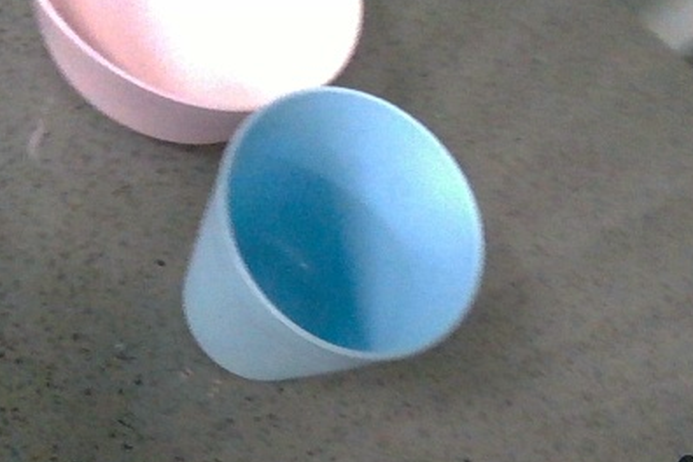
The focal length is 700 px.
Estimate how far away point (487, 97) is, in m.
0.341
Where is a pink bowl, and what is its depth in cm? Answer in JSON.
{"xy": [189, 9], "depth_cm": 27.6}
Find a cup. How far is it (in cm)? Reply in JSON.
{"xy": [333, 214], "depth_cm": 23.3}
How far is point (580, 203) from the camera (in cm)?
34.7
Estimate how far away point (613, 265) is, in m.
0.345
